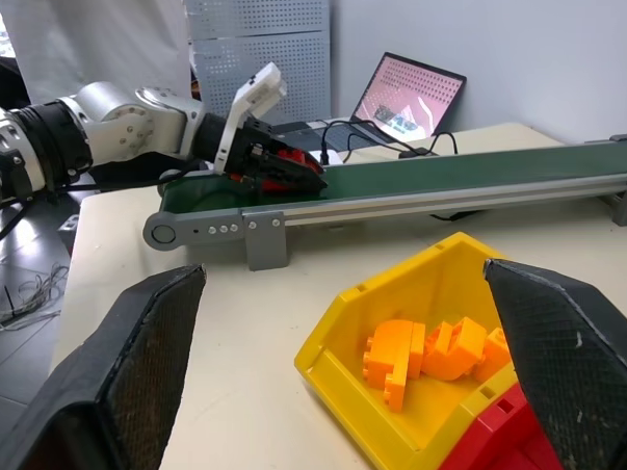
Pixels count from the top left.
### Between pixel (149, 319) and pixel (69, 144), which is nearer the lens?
pixel (149, 319)

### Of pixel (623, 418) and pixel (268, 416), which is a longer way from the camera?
pixel (268, 416)

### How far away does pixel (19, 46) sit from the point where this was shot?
77.0 centimetres

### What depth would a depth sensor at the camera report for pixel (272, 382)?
32.9 centimetres

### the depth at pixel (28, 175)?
32.2 centimetres

